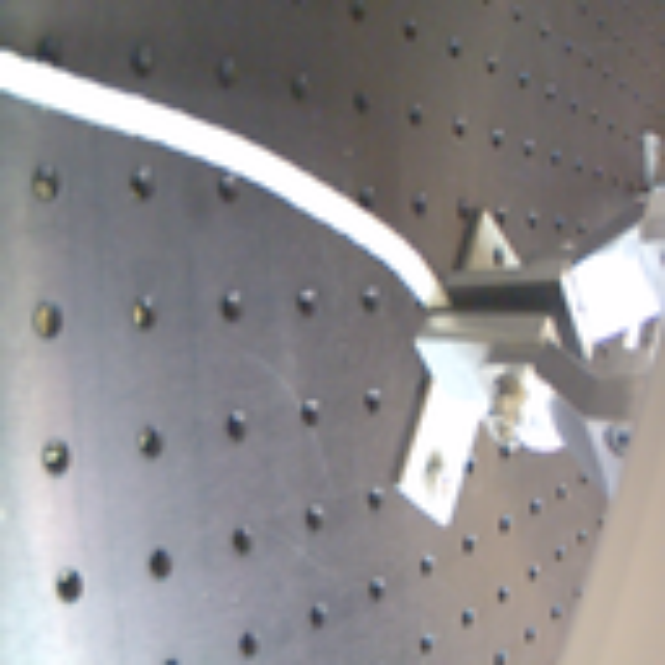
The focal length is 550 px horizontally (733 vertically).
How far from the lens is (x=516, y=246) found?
0.728 feet

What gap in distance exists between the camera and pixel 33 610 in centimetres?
11.2

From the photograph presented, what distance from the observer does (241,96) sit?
5.74 inches

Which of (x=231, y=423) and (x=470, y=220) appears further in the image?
(x=470, y=220)

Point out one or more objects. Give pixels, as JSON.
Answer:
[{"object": "cable", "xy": [236, 142]}]

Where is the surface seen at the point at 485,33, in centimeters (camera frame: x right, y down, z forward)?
(6.7, -9.5, 21.3)

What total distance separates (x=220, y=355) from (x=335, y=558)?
6.1 centimetres

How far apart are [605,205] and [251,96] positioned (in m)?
0.219

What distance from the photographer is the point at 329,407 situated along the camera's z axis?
0.164 meters

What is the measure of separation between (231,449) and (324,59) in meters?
0.093

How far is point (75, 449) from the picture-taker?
119 mm

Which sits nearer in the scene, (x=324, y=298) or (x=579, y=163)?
(x=324, y=298)

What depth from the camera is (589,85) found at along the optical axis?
0.270m

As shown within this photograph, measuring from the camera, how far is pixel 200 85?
0.138 meters

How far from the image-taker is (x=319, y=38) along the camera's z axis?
0.530 feet

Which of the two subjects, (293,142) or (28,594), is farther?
(293,142)

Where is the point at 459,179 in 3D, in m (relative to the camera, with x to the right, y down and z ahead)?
(0.050, -0.043, 0.200)

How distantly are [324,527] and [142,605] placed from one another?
58 millimetres
